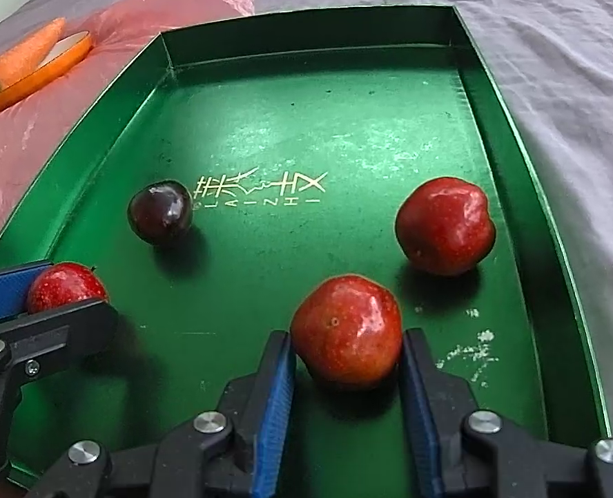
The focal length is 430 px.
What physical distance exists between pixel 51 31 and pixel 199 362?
0.554 meters

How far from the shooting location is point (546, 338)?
11.3cm

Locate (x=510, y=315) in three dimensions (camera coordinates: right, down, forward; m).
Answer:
(0.068, 0.023, 0.130)

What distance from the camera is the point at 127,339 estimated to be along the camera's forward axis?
14.8cm

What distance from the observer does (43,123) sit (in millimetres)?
281

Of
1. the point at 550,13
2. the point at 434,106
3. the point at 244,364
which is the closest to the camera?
the point at 244,364

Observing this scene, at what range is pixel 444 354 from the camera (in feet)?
0.413

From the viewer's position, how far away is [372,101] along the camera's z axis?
0.227m

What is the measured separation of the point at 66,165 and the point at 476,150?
0.687 feet

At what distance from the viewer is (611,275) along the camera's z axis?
121 millimetres

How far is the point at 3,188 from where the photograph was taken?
227 mm

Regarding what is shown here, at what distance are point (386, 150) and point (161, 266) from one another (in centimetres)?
11.5

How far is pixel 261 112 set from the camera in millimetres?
235

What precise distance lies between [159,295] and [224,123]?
0.382 ft

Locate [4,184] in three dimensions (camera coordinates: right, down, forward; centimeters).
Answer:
(-20.4, -4.0, 23.1)

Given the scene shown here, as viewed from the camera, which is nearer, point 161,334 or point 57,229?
point 161,334

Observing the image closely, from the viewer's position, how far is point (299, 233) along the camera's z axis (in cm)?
17.0

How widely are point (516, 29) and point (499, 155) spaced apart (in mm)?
184

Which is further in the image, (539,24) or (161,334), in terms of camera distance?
(539,24)

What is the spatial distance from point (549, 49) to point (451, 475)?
28.2 cm

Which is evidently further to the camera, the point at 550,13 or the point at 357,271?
the point at 550,13

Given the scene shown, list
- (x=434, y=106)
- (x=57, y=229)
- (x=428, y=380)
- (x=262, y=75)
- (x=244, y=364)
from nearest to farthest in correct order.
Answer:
(x=428, y=380) → (x=244, y=364) → (x=57, y=229) → (x=434, y=106) → (x=262, y=75)

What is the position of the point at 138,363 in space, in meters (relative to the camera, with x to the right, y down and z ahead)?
(-0.061, 0.041, 0.141)
